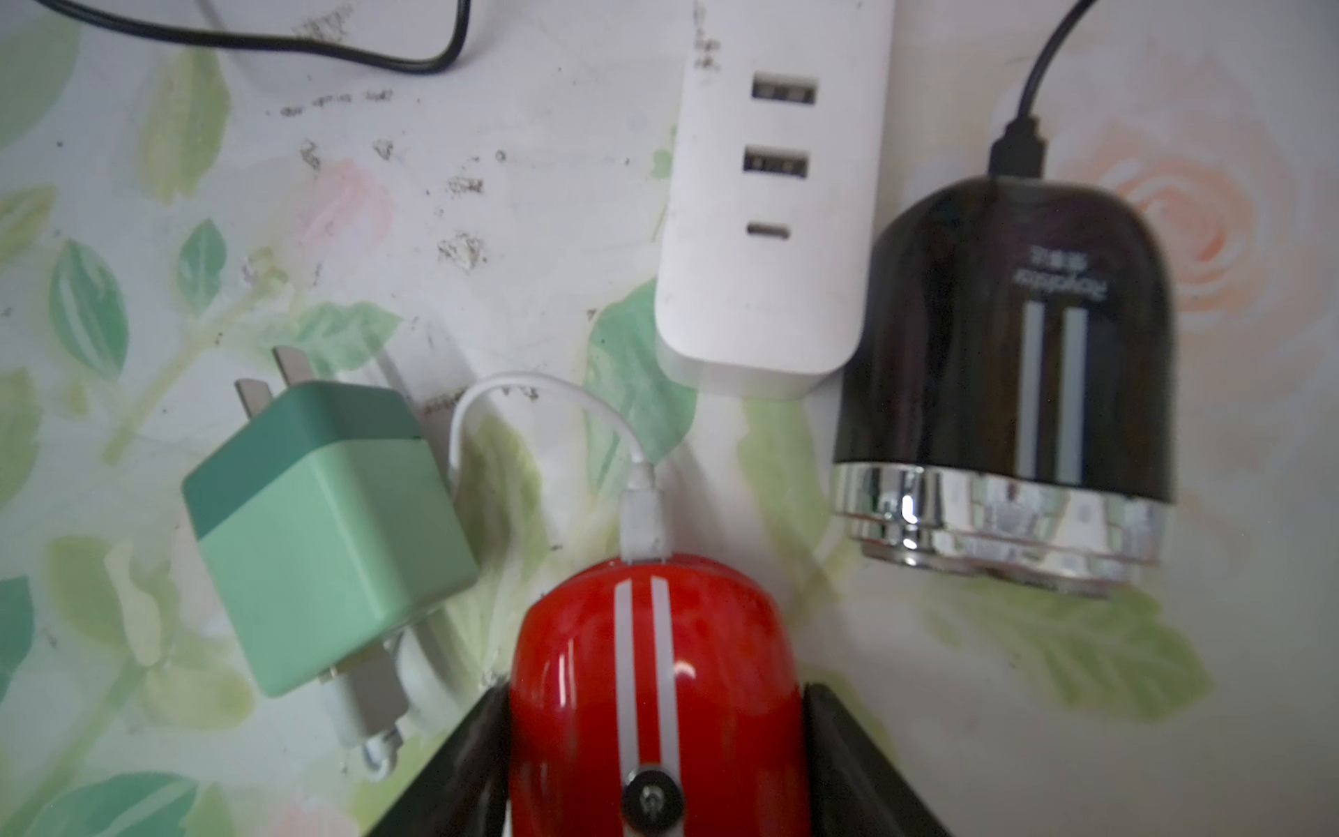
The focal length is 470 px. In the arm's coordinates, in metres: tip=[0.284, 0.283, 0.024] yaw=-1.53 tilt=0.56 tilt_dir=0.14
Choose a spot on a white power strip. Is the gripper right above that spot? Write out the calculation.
White power strip: pixel (775, 290)
Where the gripper would land: (660, 706)
Offset right in the image ≈ 0.022 m
Offset up in the image ≈ 0.077 m
Image right, in the arm's axes = (cos(yaw), sin(yaw)) = (cos(-1.53), sin(-1.53)) = (0.041, -0.999)
Image up, in the arm's axes = (-sin(yaw), cos(yaw)) = (0.999, 0.041)
Move = offset right · image right + offset up · image up = 0.022 · (0.041, -0.999) + 0.077 · (0.999, 0.041) = (0.078, -0.019) m
Goal = tip + move = (0.284, 0.283) + (0.078, -0.019) = (0.362, 0.264) m
Length of the move = √(0.078² + (-0.019)²) = 0.080 m
Lined up (within 0.02 m)? 0.080 ≥ 0.02, so no
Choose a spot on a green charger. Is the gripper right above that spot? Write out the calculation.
Green charger: pixel (326, 536)
Where the gripper would land: (660, 706)
Offset right in the image ≈ -0.065 m
Offset up in the image ≈ 0.033 m
Image right, in the arm's axes = (cos(yaw), sin(yaw)) = (cos(-1.53), sin(-1.53)) = (0.041, -0.999)
Image up, in the arm's axes = (-sin(yaw), cos(yaw)) = (0.999, 0.041)
Move = offset right · image right + offset up · image up = -0.065 · (0.041, -0.999) + 0.033 · (0.999, 0.041) = (0.030, 0.066) m
Goal = tip + move = (0.284, 0.283) + (0.030, 0.066) = (0.314, 0.349) m
Length of the move = √(0.030² + 0.066²) = 0.072 m
Lined up (within 0.02 m)? 0.072 ≥ 0.02, so no
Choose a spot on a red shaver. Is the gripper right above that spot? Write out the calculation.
Red shaver: pixel (653, 630)
Where the gripper would land: (660, 706)
Offset right in the image ≈ 0.000 m
Offset up in the image ≈ 0.020 m
Image right, in the arm's axes = (cos(yaw), sin(yaw)) = (cos(-1.53), sin(-1.53)) = (0.041, -0.999)
Image up, in the arm's axes = (-sin(yaw), cos(yaw)) = (0.999, 0.041)
Move = offset right · image right + offset up · image up = 0.000 · (0.041, -0.999) + 0.020 · (0.999, 0.041) = (0.020, 0.001) m
Goal = tip + move = (0.284, 0.283) + (0.020, 0.001) = (0.304, 0.284) m
Length of the move = √(0.020² + 0.001²) = 0.02002 m
Lined up (within 0.02 m)? 0.02002 ≥ 0.02, so no
